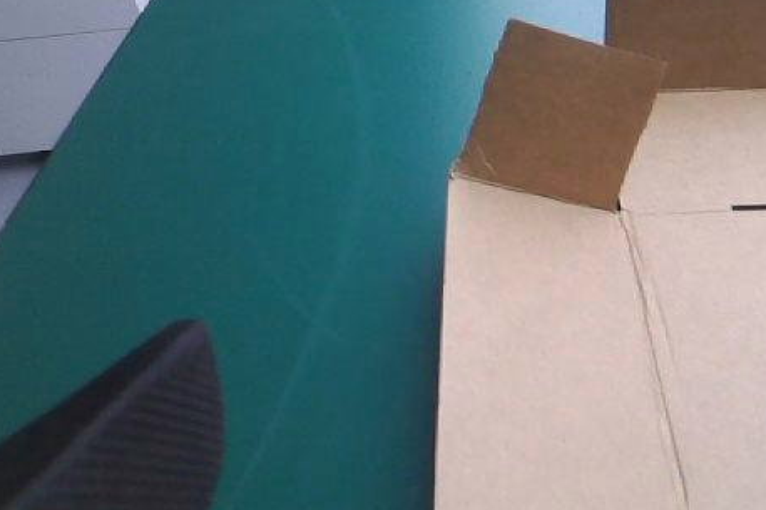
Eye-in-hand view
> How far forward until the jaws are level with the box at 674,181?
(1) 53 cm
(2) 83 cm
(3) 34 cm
(3) 34 cm
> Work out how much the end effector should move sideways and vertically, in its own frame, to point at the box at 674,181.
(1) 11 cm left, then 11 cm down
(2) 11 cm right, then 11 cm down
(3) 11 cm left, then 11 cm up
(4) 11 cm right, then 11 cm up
(2) 11 cm right, then 11 cm down
